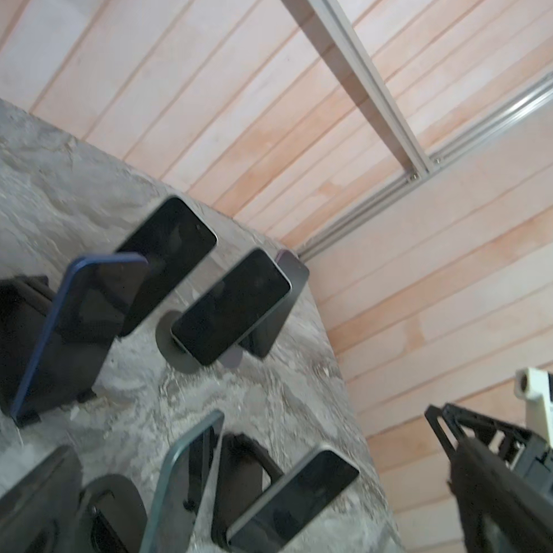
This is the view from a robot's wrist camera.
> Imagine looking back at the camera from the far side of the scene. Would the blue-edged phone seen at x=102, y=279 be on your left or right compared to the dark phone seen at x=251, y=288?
right
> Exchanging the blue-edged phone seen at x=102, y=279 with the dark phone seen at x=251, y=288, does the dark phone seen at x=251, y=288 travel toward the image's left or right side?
left
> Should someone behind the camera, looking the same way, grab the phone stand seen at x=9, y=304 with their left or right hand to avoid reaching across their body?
left
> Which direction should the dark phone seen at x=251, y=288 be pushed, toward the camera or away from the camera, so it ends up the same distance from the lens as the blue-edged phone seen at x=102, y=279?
toward the camera
